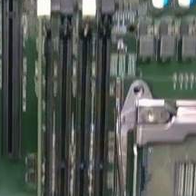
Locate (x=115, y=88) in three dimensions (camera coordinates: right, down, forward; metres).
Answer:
(0.009, -0.005, 0.199)

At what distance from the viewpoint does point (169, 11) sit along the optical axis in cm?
20.3

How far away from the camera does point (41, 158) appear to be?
194mm

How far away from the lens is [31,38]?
197mm

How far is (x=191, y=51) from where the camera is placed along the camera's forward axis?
19.7 centimetres

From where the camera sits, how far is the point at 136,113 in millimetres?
197

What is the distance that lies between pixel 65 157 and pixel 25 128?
0.03 m

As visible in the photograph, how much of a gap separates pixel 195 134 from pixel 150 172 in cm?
3.0

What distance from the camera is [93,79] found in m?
0.20

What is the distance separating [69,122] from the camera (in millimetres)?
195

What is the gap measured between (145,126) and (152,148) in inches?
0.49

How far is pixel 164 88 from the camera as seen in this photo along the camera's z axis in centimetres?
20.2

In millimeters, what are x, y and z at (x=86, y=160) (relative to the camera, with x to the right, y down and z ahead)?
(-6, 34, 195)

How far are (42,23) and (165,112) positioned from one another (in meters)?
0.08

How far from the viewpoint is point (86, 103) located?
196 mm

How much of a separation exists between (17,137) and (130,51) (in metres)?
0.08

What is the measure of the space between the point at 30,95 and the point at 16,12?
0.146 feet

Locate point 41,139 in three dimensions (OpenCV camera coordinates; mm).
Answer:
(-31, 22, 194)
